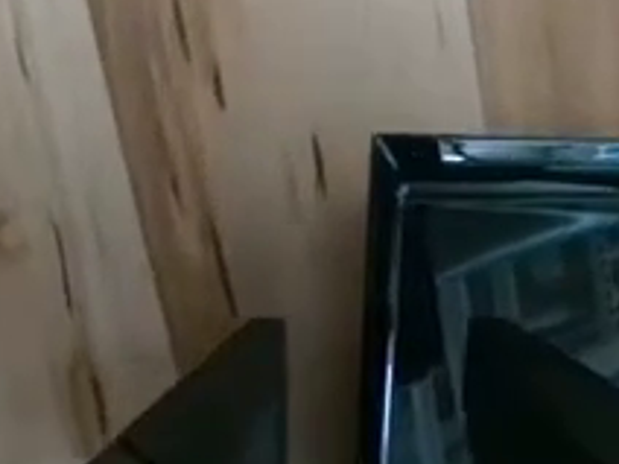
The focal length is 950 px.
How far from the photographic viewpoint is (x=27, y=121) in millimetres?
97

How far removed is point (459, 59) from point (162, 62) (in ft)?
0.120

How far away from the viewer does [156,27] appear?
100 mm

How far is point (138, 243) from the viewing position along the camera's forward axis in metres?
0.104

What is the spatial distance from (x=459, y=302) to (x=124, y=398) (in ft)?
0.130

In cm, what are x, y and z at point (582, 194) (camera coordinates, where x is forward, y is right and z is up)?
(11.0, 3.2, 0.4)

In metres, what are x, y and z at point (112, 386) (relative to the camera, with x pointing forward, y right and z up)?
(0.106, -0.022, -0.017)

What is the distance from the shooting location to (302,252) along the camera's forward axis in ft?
0.365

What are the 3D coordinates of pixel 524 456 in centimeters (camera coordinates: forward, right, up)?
(8.5, 1.9, -2.0)

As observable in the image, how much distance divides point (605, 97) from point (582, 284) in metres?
0.026

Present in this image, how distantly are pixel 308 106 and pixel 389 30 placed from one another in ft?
0.044

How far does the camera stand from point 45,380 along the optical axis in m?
0.103

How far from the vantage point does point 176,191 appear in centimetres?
10.4

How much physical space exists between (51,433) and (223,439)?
37 mm

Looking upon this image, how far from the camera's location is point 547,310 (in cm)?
11.5

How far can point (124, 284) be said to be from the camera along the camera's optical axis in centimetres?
10.4

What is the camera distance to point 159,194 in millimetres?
104

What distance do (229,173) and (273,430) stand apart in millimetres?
32
